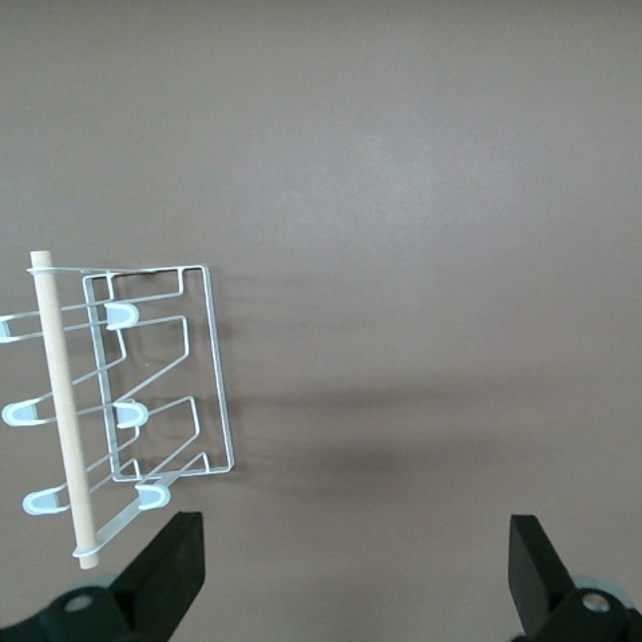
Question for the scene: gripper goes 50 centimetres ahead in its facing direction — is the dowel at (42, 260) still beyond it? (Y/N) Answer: N
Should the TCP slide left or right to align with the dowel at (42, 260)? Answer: Left, as far as I can tell.
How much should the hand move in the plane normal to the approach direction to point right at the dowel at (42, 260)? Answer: Move the gripper 24.9 centimetres left and 9.2 centimetres up.
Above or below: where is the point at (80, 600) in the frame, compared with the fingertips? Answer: The point at (80, 600) appears below the fingertips in the frame.
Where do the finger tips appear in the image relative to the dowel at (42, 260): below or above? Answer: In the image, the finger tips are below the dowel at (42, 260).
